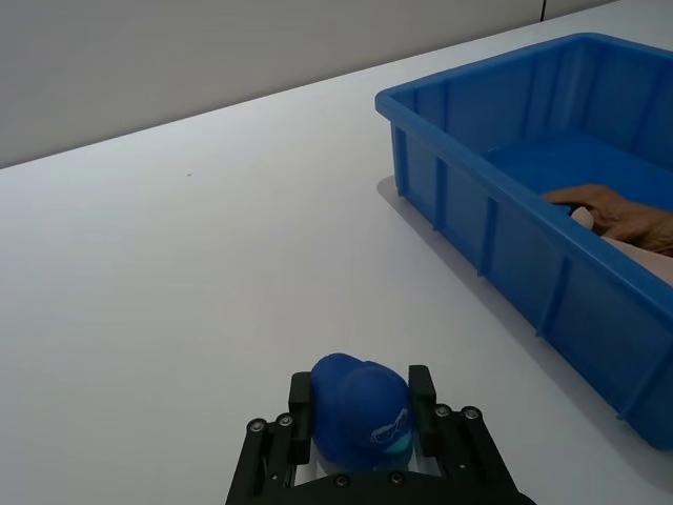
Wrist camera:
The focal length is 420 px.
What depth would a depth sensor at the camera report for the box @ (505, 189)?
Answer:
16.5 cm
